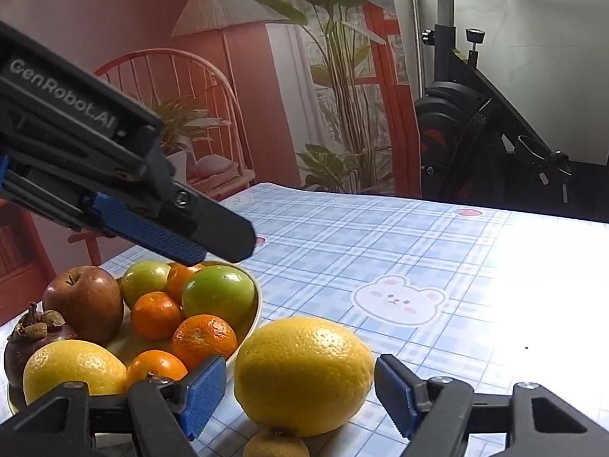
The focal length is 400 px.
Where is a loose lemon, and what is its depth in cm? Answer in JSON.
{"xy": [303, 373], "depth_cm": 15.4}
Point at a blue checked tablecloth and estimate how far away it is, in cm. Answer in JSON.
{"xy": [539, 339], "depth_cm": 19.3}
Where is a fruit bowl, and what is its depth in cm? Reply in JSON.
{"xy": [256, 296], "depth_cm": 25.0}
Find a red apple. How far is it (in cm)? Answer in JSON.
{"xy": [85, 304], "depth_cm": 24.8}
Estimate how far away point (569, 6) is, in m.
0.729
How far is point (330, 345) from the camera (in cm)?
16.1
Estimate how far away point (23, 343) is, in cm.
19.8
